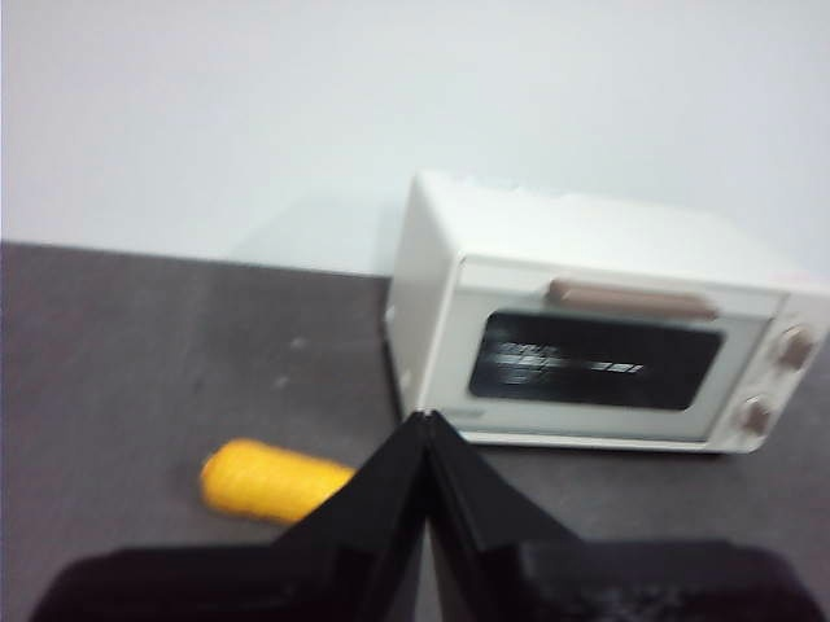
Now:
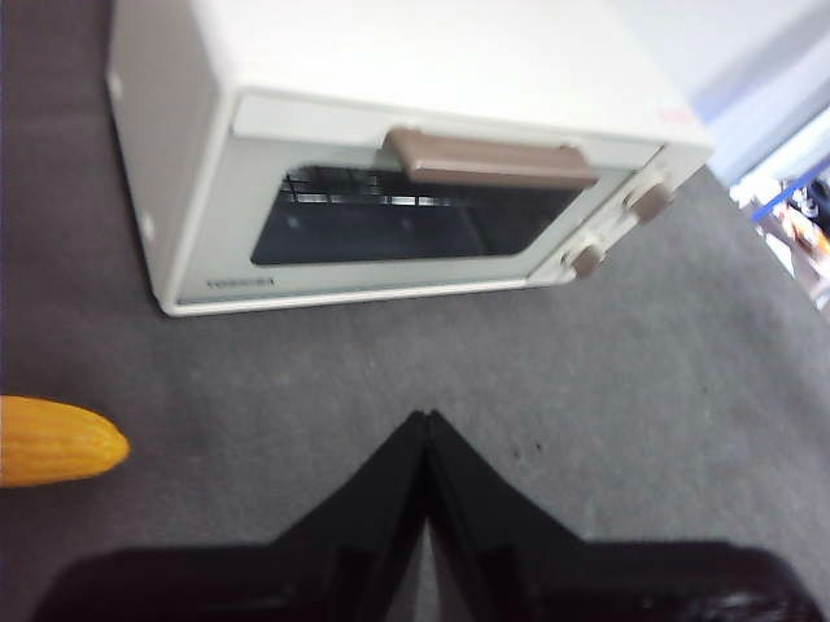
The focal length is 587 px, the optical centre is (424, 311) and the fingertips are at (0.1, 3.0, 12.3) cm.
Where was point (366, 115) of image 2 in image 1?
[538, 272]
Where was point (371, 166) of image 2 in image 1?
[542, 310]
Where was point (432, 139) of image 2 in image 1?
[581, 285]
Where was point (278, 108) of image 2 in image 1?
[484, 269]
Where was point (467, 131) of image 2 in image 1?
[608, 282]
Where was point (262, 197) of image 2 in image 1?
[474, 336]
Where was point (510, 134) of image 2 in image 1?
[642, 285]
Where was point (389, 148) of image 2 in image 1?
[553, 294]
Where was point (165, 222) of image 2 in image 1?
[415, 365]
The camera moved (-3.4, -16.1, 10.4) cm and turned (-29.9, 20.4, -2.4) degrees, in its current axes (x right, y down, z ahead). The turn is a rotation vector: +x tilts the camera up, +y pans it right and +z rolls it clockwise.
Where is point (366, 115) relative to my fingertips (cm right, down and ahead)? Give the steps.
In image 1: (538, 272)
Lens distortion: small
Corrected for the turn = (538, 272) rotated by (29.9, -20.4, 2.4) degrees = (332, -81)
Shift in y = -81 - 115 = -196 px
Pixels from centre = -81 - 311 = -392 px
Depth = (focal length * move down - pixels from centre * move ahead) / shift = (587 * (-16.1) - (-392) * 10.4) / (-196) = (-9450.7 - (-4076.8)) / (-196) = -5373.9 / (-196) = 27.4 cm
Right of the camera = (x - centre x) * depth / focal length = (366 - 424) * 27.4 / 587 = -2.7 cm
Down from the camera = (y - centre y) * depth / focal length = (115 - 311) * 27.4 / 587 = -9.1 cm
Offset = (right, down, depth) - fingertips = (-2.7, -9.1, 27.4) - (0.1, 3.0, 12.3) = (-2.8, -12.1, 15.1) cm
Between the fingers? no
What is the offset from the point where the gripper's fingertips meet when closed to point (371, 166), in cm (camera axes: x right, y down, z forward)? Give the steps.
In image 1: (542, 310)
Lens distortion: small
Corrected for the turn = (542, 310) rotated by (29.9, -20.4, 2.4) degrees = (335, -29)
Shift in y = -29 - 166 = -195 px
Pixels from centre = -29 - 311 = -340 px
Depth = (focal length * move down - pixels from centre * move ahead) / shift = (587 * (-16.1) - (-340) * 10.4) / (-195) = (-9450.7 - (-3536)) / (-195) = -5914.7 / (-195) = 30.3 cm
Right of the camera = (x - centre x) * depth / focal length = (371 - 424) * 30.3 / 587 = -2.7 cm
Down from the camera = (y - centre y) * depth / focal length = (166 - 311) * 30.3 / 587 = -7.5 cm
Offset = (right, down, depth) - fingertips = (-2.7, -7.5, 30.3) - (0.1, 3.0, 12.3) = (-2.8, -10.5, 18.0) cm
Between the fingers? no
